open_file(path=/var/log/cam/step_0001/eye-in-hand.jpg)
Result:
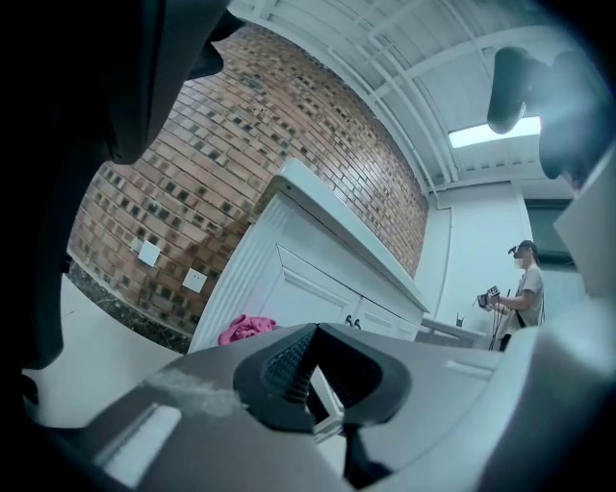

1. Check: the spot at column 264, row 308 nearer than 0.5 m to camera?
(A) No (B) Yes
B
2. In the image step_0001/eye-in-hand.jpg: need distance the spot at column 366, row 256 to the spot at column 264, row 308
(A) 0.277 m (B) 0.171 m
A
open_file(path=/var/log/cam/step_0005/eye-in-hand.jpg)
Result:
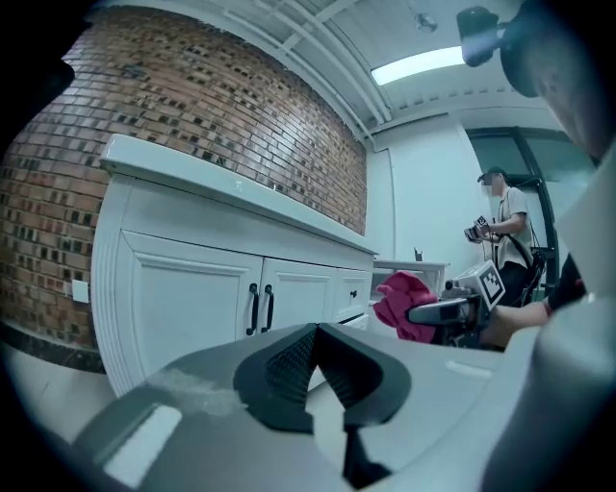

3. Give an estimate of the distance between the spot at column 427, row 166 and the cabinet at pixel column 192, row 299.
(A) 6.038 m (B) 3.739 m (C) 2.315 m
C
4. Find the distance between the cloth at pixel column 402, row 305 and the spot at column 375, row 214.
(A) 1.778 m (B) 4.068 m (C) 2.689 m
A
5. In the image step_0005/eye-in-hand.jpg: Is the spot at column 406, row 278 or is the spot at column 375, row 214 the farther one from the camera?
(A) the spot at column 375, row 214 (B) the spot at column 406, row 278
A
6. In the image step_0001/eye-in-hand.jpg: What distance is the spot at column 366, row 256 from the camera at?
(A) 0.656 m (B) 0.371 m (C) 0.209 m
B
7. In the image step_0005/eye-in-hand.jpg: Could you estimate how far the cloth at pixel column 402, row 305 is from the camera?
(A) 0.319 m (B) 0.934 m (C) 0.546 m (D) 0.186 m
D
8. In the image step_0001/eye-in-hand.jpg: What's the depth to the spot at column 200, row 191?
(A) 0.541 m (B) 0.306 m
A
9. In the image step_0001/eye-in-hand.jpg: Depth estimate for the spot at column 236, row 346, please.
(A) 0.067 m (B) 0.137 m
A
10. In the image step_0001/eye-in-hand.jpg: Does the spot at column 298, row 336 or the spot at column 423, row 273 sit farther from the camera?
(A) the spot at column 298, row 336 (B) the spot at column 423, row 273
B
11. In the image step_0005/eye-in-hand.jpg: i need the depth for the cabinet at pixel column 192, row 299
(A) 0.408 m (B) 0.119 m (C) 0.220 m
C
